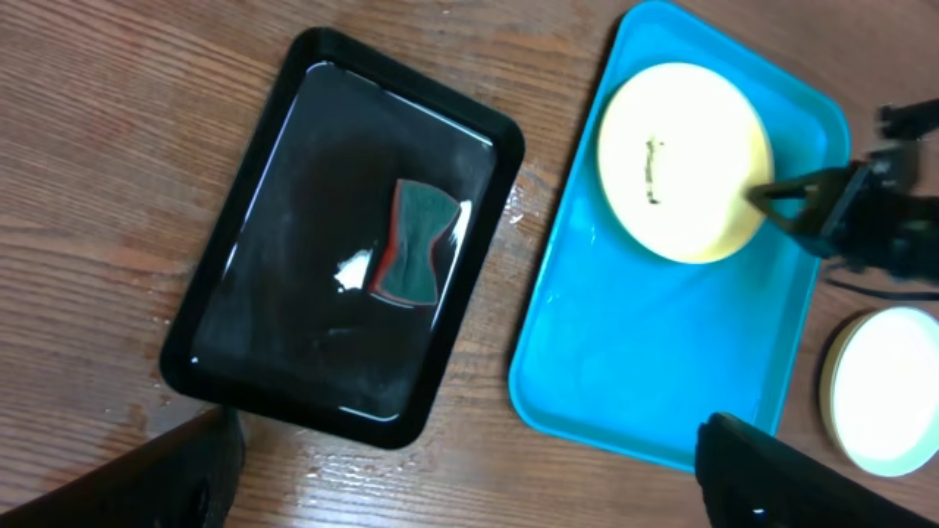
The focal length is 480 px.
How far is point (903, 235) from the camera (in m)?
0.337
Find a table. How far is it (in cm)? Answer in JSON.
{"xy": [118, 132], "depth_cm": 32.9}
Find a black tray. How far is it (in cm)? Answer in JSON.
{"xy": [251, 263], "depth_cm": 35.3}
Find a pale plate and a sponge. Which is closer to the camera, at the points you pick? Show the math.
Pale plate: pixel (881, 389), depth ≈ 53.9 cm
Sponge: pixel (411, 242), depth ≈ 38.5 cm
Depths: 38.5 < 53.9
Closer: sponge
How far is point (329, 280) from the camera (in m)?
0.370
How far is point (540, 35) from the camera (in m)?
0.422
